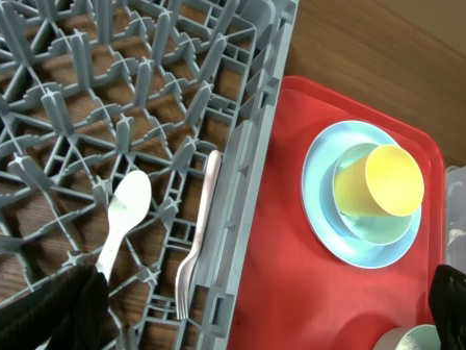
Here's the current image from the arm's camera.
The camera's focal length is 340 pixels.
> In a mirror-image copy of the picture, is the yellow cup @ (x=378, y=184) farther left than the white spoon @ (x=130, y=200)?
yes
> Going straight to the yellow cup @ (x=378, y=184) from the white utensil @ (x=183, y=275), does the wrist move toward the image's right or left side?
right
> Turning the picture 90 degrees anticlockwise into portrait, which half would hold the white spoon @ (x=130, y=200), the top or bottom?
bottom
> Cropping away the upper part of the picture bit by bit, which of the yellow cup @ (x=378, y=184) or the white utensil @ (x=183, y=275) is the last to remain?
the white utensil
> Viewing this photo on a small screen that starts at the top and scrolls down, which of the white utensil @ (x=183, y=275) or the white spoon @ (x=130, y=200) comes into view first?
the white spoon
